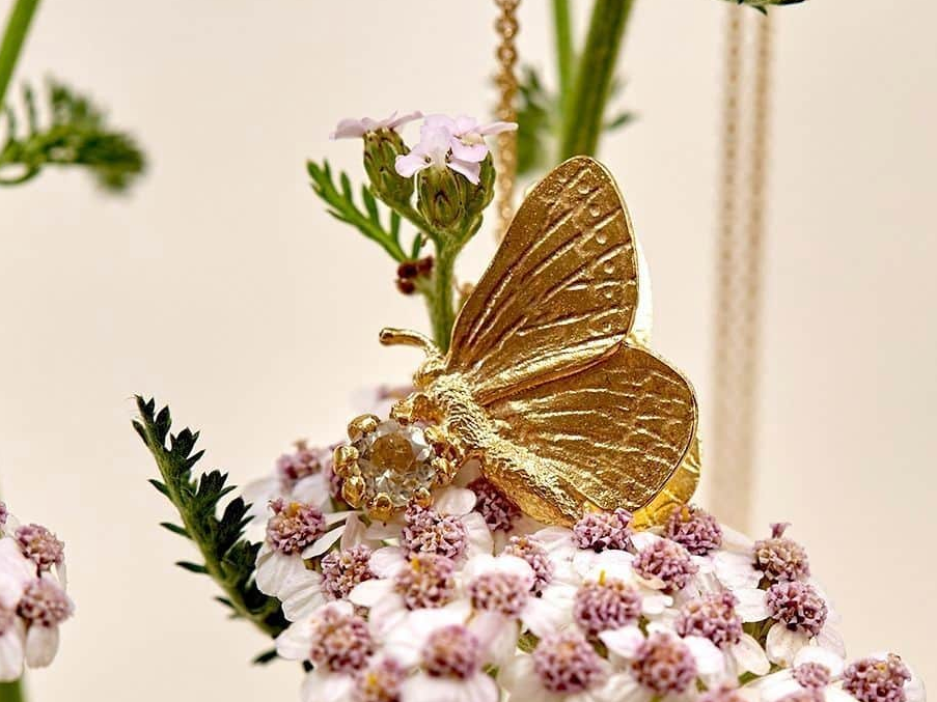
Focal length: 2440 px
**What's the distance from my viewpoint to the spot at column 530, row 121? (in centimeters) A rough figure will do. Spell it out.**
Sixteen centimetres

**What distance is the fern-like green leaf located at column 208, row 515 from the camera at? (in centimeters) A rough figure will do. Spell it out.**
Thirteen centimetres

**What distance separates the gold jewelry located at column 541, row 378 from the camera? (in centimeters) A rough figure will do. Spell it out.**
Thirteen centimetres

